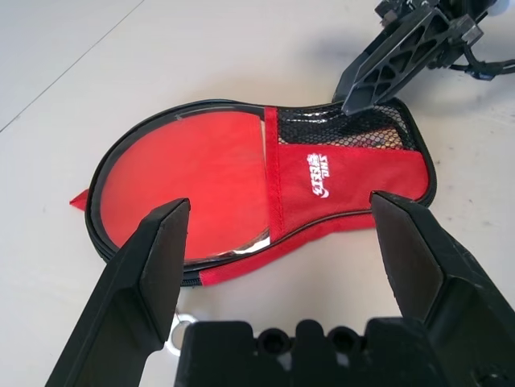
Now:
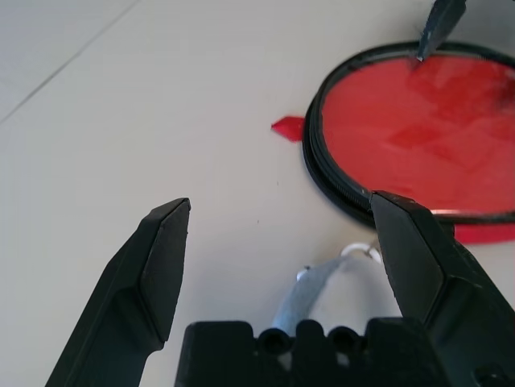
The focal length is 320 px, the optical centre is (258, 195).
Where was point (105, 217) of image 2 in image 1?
[31, 298]
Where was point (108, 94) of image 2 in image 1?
[41, 167]
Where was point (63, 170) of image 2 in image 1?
out of view
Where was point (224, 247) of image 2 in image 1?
hidden
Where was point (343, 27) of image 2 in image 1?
[265, 91]
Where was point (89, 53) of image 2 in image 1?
[25, 124]
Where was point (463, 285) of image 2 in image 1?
on the gripper
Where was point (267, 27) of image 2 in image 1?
[196, 93]
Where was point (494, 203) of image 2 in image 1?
hidden
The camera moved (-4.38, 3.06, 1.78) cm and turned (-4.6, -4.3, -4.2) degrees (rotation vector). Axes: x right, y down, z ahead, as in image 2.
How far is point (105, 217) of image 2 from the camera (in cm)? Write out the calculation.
Same point in image 1: (31, 298)
Lens distortion: small
Corrected for the turn = (31, 298) rotated by (4.6, 4.3, 4.2) degrees = (64, 251)
Disparity in x = 64 - 105 = -41 px
Pixels from centre = 64 - 258 = -194 px
Depth = (focal length × move right - pixels from centre × move ahead) / disparity = (320 × (-4.38) - (-194) × 1.78) / (-41) = (-1401.6 - (-345.32)) / (-41) = -1056.28 / (-41) = 25.8 cm
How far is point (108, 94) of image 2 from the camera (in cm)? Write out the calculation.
Same point in image 1: (41, 167)
Lens distortion: small
Corrected for the turn = (41, 167) rotated by (4.6, 4.3, 4.2) degrees = (76, 128)
Disparity in y = 128 - 94 = 34 px
Pixels from centre = 128 - 195 = -67 px
Depth = (focal length × move down - pixels from centre × move ahead) / disparity = (320 × 3.06 - (-67) × 1.78) / 34 = (979.2 - (-119.26)) / 34 = 1098.46 / 34 = 32.3 cm
